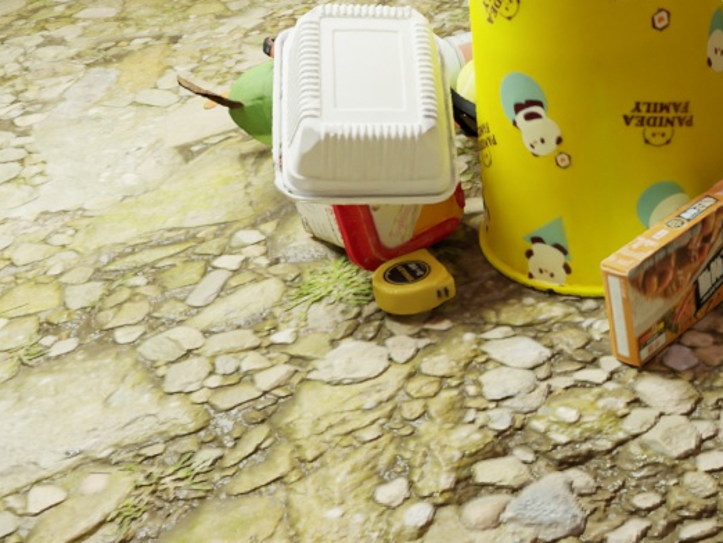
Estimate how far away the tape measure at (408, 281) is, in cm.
95.3
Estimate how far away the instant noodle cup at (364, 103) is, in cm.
96.6
